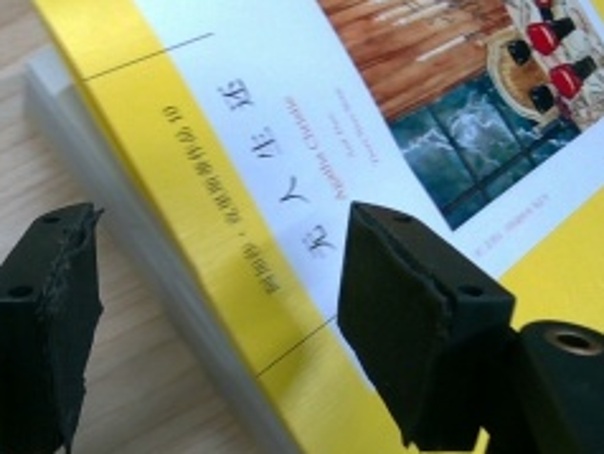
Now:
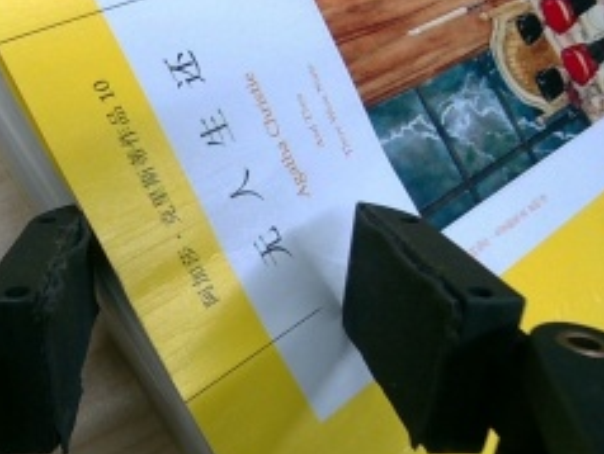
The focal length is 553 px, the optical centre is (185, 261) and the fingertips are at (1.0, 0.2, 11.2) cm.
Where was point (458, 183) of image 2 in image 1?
[470, 186]
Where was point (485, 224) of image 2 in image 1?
[497, 220]
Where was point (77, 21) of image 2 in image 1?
[148, 59]
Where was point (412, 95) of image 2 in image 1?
[424, 111]
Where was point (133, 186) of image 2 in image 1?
[201, 192]
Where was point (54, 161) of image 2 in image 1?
[135, 173]
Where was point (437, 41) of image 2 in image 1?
[442, 66]
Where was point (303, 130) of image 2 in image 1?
[336, 143]
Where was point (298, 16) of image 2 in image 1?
[325, 49]
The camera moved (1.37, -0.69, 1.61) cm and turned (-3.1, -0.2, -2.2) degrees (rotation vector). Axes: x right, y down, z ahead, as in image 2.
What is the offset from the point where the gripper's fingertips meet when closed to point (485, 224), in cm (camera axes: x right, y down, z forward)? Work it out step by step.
Match in image 1: (497, 220)
Lens distortion: small
Corrected for the turn = (497, 220) rotated by (3.1, 0.2, 2.2) degrees = (503, 202)
Shift in y = 202 - 224 = -22 px
Pixels from centre = 202 - 261 = -59 px
Depth = (focal length * move down - pixels from centre * move ahead) / shift = (553 * (-0.69) - (-59) * 1.61) / (-22) = (-381.57 - (-94.99)) / (-22) = -286.58 / (-22) = 13.0 cm
Right of the camera = (x - centre x) * depth / focal length = (485 - 185) * 13.0 / 553 = 7.1 cm
Down from the camera = (y - centre y) * depth / focal length = (224 - 261) * 13.0 / 553 = -0.9 cm
Offset = (right, down, depth) - fingertips = (7.1, -0.9, 13.0) - (1.0, 0.2, 11.2) = (6.1, -1.1, 1.8) cm
Is that point where the fingertips would close? no
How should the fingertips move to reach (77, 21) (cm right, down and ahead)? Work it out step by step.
Match in image 1: (148, 59)
Lens distortion: small
Corrected for the turn = (148, 59) rotated by (3.1, 0.2, 2.2) degrees = (158, 23)
Shift in x = 158 - 77 = 81 px
Pixels from centre = 158 - 185 = -27 px
Depth = (focal length * move right - pixels from centre * move ahead) / shift = (553 * 1.37 - (-27) * 1.61) / 81 = (757.61 - (-43.47)) / 81 = 801.08 / 81 = 9.9 cm
Right of the camera = (x - centre x) * depth / focal length = (77 - 185) * 9.9 / 553 = -1.9 cm
Down from the camera = (y - centre y) * depth / focal length = (21 - 261) * 9.9 / 553 = -4.3 cm
Offset = (right, down, depth) - fingertips = (-1.9, -4.3, 9.9) - (1.0, 0.2, 11.2) = (-2.9, -4.5, -1.3) cm
Is that point where the fingertips would close? no
